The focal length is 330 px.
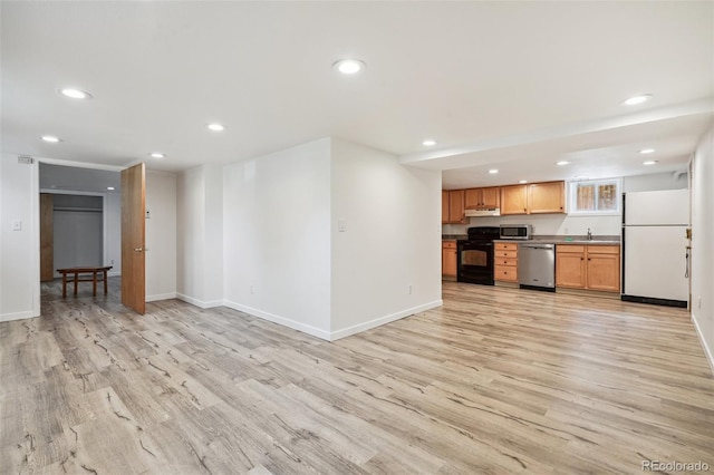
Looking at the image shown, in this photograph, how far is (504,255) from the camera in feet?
22.1

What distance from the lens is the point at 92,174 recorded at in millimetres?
6055

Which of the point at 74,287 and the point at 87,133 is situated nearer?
the point at 87,133

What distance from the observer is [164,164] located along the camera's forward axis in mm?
4980

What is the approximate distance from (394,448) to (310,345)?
1.72m

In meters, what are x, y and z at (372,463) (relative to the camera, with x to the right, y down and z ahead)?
(0.08, 1.13, 1.65)

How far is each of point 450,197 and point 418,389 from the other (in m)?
6.04

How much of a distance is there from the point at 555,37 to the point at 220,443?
2769mm

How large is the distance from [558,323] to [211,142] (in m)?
4.65

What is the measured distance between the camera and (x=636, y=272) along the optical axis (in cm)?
519

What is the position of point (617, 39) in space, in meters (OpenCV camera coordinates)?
(1.33, -1.01, 1.69)

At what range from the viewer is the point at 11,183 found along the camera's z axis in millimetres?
4328

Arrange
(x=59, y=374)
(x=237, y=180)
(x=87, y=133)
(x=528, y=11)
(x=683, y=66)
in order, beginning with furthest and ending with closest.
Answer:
(x=237, y=180) > (x=87, y=133) > (x=59, y=374) > (x=683, y=66) > (x=528, y=11)

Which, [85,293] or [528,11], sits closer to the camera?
[528,11]

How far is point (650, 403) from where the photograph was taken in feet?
7.26

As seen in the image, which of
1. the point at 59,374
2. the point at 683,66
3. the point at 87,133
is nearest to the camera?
the point at 683,66

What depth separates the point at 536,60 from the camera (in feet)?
6.22

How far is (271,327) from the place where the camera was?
3961 millimetres

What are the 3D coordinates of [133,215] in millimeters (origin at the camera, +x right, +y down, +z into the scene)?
(-3203, -312, 4727)

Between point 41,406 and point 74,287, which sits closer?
point 41,406

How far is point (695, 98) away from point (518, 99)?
1282mm

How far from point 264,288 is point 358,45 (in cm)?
332

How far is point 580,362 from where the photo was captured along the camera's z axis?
2881mm
